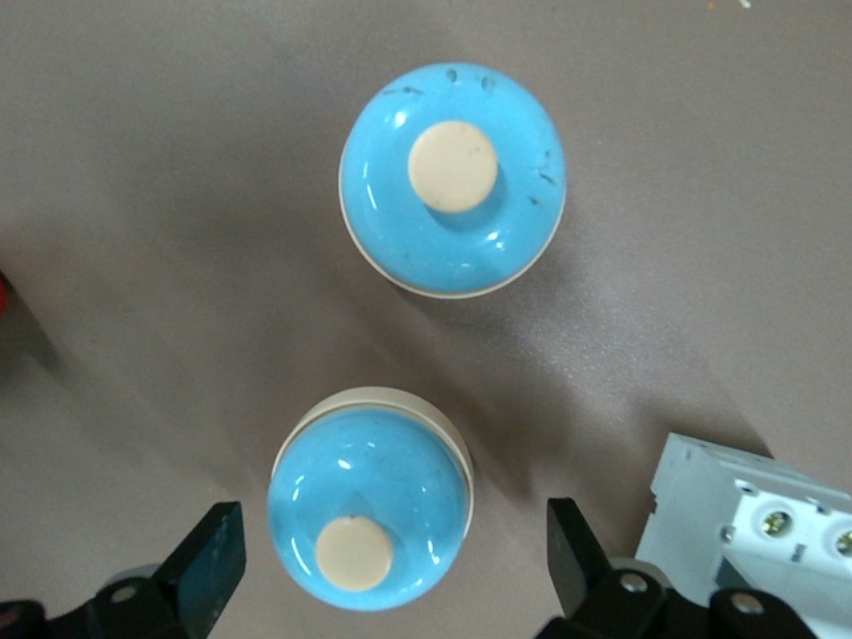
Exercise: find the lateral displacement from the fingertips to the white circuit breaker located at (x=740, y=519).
Looks like 3.3 inches right.
